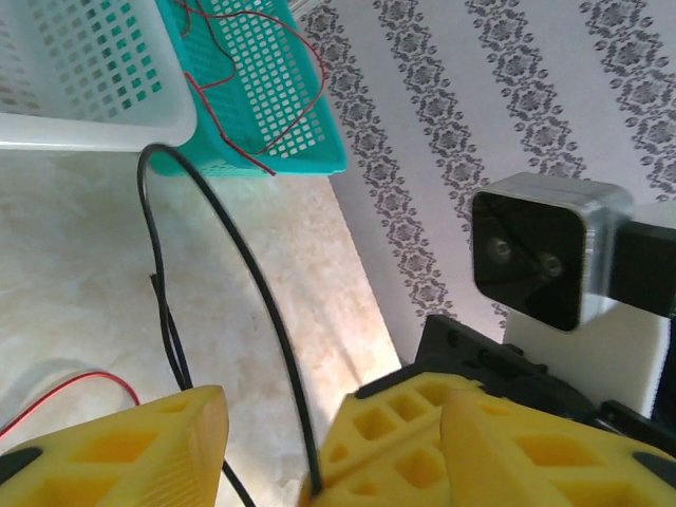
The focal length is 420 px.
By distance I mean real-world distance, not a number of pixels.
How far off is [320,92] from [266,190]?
0.143 m

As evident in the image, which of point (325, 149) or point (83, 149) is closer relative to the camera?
point (83, 149)

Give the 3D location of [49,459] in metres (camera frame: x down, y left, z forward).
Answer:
(0.031, 0.042, 0.062)

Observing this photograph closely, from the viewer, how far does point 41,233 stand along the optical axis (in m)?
0.289

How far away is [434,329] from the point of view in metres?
0.174

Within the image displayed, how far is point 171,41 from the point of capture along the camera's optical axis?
30.8 centimetres

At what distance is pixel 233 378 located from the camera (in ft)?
1.294

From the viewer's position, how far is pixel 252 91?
0.556 meters

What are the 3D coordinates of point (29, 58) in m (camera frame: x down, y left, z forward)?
(-0.152, 0.231, 0.314)

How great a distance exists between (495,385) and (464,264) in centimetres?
61.5

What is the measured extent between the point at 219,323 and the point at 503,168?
0.519m

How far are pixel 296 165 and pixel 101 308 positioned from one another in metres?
0.216

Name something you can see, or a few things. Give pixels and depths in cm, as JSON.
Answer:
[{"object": "teal basket", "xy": [307, 138], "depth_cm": 54.4}]

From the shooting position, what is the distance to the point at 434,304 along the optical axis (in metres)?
0.760

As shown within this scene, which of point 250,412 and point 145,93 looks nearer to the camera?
point 145,93

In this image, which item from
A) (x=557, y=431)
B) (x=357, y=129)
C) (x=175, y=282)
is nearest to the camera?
(x=557, y=431)

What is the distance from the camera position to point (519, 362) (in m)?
0.148

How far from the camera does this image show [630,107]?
589 mm
